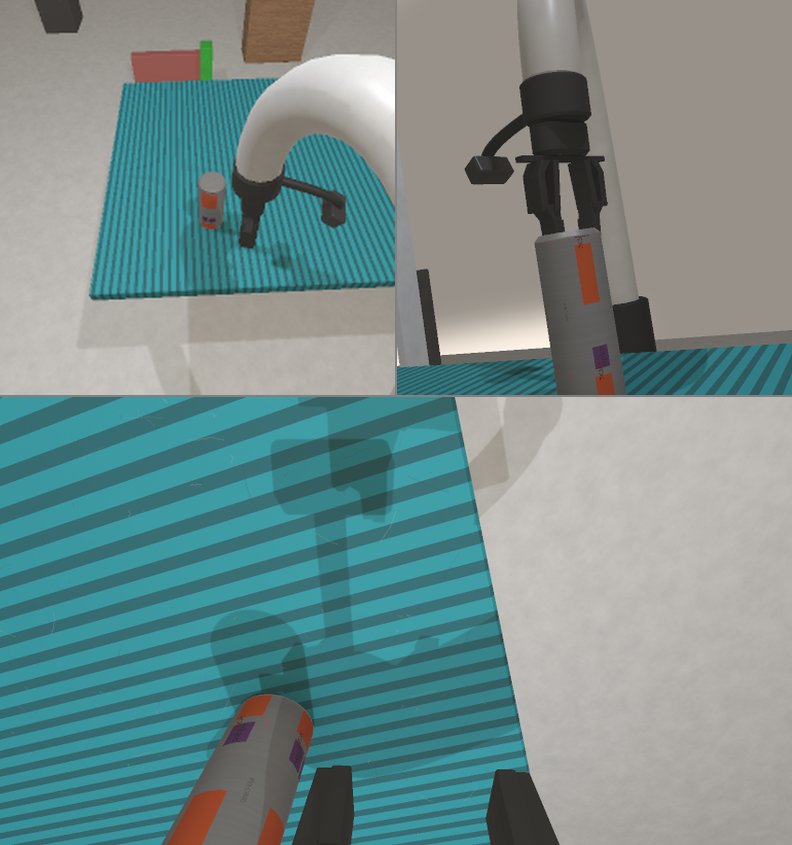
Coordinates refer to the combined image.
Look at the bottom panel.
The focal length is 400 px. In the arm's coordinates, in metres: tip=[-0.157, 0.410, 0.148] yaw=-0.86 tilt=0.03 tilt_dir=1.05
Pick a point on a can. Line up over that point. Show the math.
Can: at (248, 777)
Spot straight below the gripper: (415, 610)
Error right in the image ~ -0.084 m
Error up in the image ~ -0.064 m
Image right, in the arm's axes = (cos(yaw), sin(yaw)) = (cos(-0.86), sin(-0.86)) = (0.652, -0.758)
Image up, in the arm's axes = (-sin(yaw), cos(yaw)) = (0.758, 0.652)
Move = error right * image right + error up * image up = -0.084 * (0.652, -0.758) + (-0.064) * (0.758, 0.652) = (-0.103, 0.022) m
Target = tip + move = (-0.157, 0.410) + (-0.103, 0.022) = (-0.260, 0.432) m
Distance to move = sqrt((-0.103)**2 + 0.022**2) = 0.105 m
Lined up before moving (within 0.02 m)? 0.105 >= 0.02, so no
